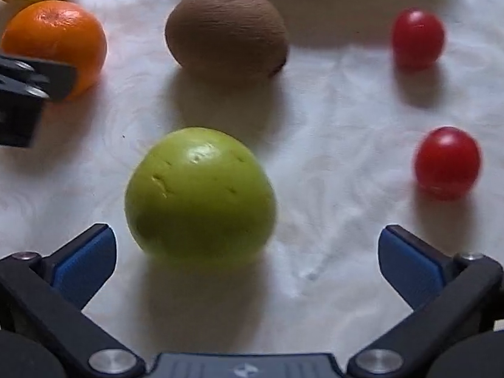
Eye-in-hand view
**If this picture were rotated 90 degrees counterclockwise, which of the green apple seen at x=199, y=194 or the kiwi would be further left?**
the kiwi

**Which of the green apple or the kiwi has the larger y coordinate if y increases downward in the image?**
the green apple

